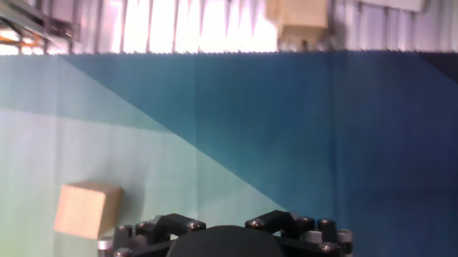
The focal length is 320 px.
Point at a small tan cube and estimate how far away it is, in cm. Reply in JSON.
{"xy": [89, 200], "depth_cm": 42.6}
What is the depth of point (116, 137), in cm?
49.0
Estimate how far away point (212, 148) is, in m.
0.48
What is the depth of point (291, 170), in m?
0.48
